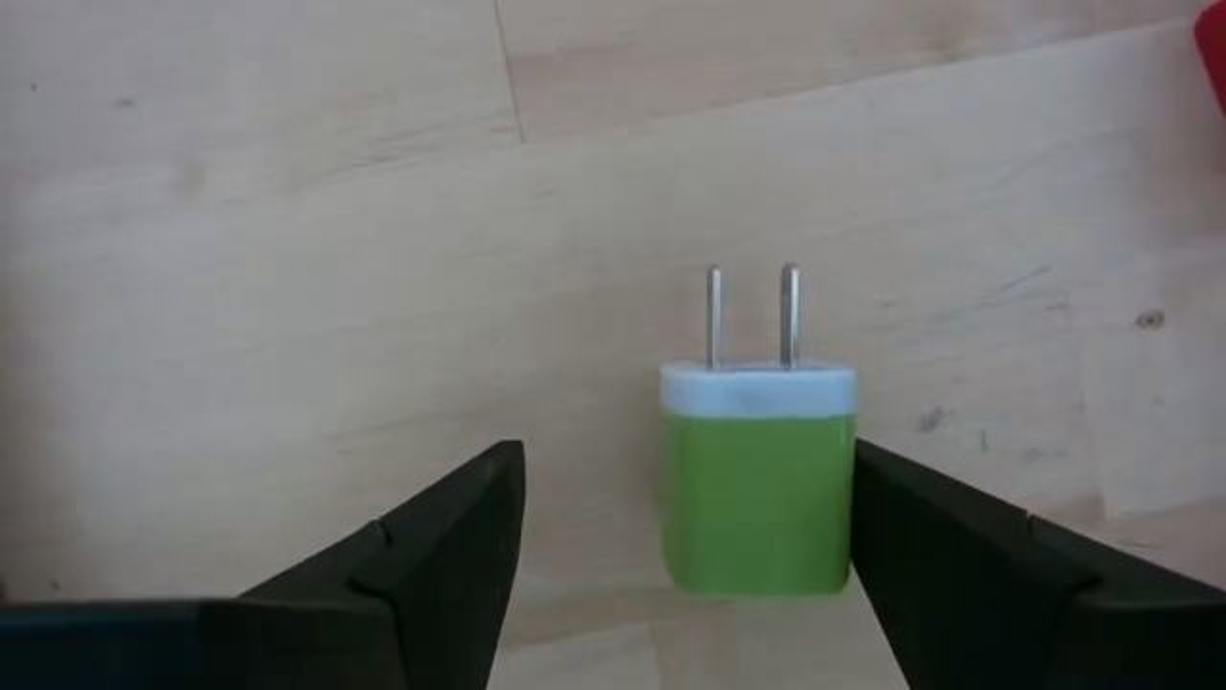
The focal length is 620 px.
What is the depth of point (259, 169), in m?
0.117
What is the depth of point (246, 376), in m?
0.118
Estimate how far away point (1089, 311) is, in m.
0.122
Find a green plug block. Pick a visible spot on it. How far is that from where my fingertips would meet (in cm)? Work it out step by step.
Where the fingertips would meet: at (675, 460), depth ~ 11.0 cm
Green plug block: at (755, 487), depth ~ 9.5 cm
Forward = object depth - fingertip depth = 9.5 - 11.0 = -1.5 cm
Right of the fingertips ~ 1.1 cm
Down from the fingertips ~ 0.2 cm
Distance = sqrt(forward**2 + right**2 + down**2) = sqrt((-1.5)**2 + 1.1**2 + 0.2**2) = 1.9 cm
